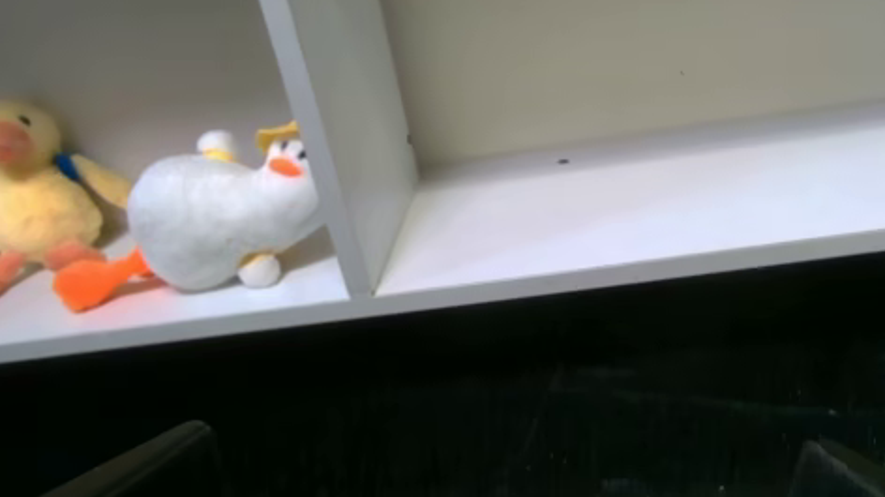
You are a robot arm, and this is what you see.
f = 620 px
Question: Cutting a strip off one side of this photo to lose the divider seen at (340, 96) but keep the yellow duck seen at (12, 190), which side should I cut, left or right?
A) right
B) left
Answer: A)

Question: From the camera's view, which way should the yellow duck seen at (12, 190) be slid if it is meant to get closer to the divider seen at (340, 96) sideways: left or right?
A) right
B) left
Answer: A)

